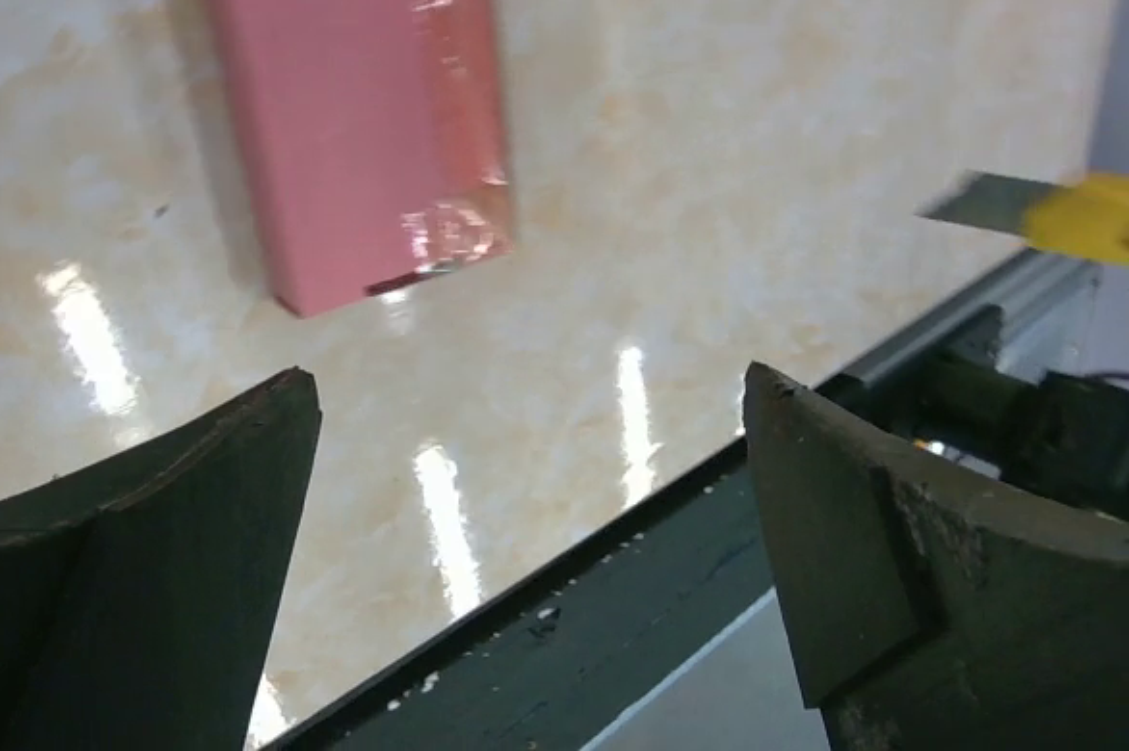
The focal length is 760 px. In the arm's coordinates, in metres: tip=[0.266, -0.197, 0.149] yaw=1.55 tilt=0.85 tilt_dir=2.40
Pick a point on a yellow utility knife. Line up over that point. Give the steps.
Yellow utility knife: pixel (1079, 220)
Spot straight below the gripper: (328, 282)
Gap right in the picture: about 0.105 m
Gap up in the picture: about 0.030 m
Picture right, in the arm's axes = (cos(yaw), sin(yaw)) = (cos(1.55), sin(1.55)) = (0.021, 1.000)
Picture up, in the arm's axes = (-sin(yaw), cos(yaw)) = (-1.000, 0.021)
Move = gap right * picture right + gap up * picture up = 0.105 * (0.021, 1.000) + 0.030 * (-1.000, 0.021) = (-0.028, 0.106) m
New position = tip + move = (0.266, -0.197) + (-0.028, 0.106) = (0.238, -0.091) m
Distance to move = sqrt((-0.028)^2 + 0.106^2) = 0.110 m
Lined up before moving (within 0.02 m)? 0.110 >= 0.02, so no
